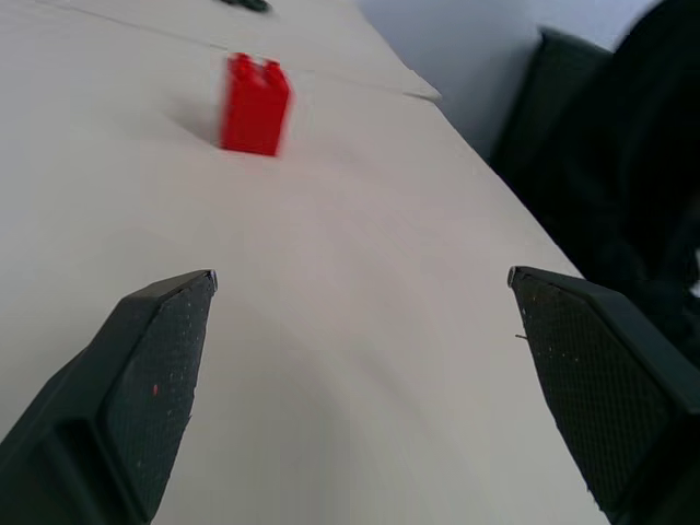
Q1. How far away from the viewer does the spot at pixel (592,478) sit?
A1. 0.072 meters

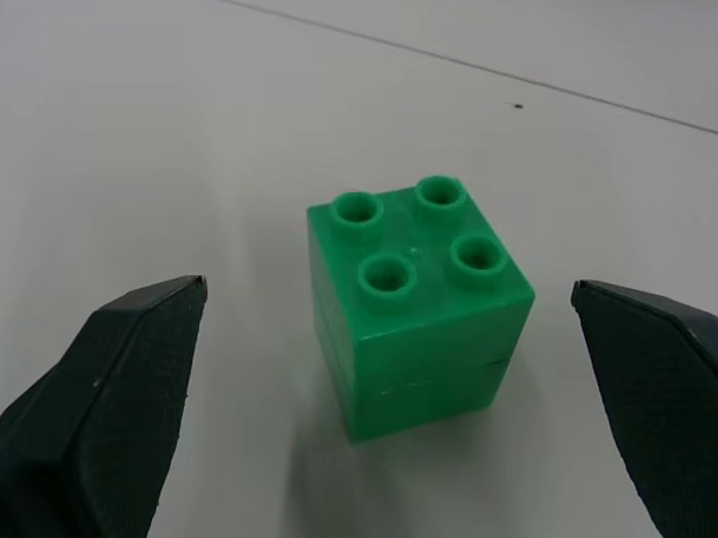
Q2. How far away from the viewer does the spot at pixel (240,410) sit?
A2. 0.118 meters

